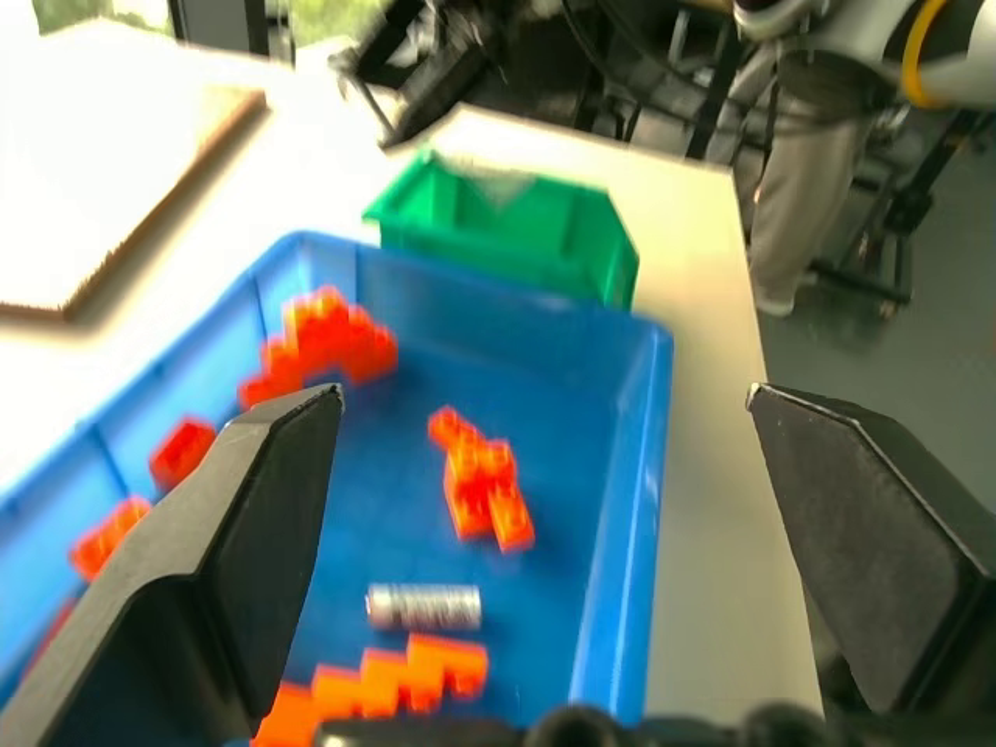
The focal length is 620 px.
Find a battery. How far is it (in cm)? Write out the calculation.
Position in the image: (422, 604)
Edges: (366, 608), (481, 608)
Apparent span = 481 - 366 = 115 px
Physical span ≈ 4.4 cm
Distance = focal length · physical span / apparent span = 620 · 4.4 / 115 = 23.7 cm
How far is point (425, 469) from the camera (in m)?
0.29
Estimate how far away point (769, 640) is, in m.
0.25
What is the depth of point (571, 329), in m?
0.33
